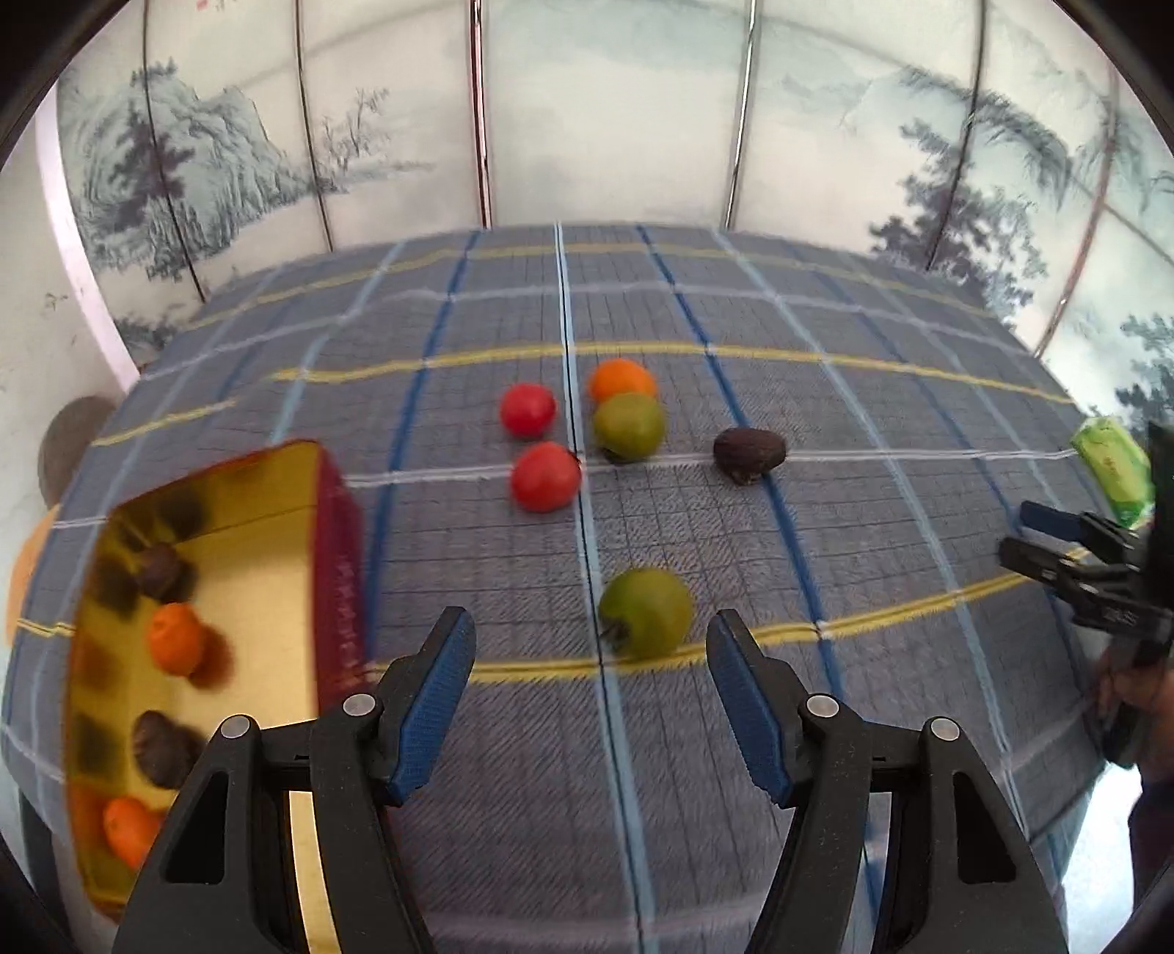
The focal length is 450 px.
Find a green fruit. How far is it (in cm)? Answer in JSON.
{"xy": [646, 610], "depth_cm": 15.9}
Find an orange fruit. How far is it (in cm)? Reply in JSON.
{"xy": [621, 380], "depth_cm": 24.5}
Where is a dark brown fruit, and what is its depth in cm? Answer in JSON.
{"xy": [749, 453], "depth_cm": 22.0}
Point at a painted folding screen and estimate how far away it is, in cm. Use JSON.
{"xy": [587, 110], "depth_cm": 59.8}
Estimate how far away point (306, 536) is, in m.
0.206
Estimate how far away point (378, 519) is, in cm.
21.7
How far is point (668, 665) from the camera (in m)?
0.174
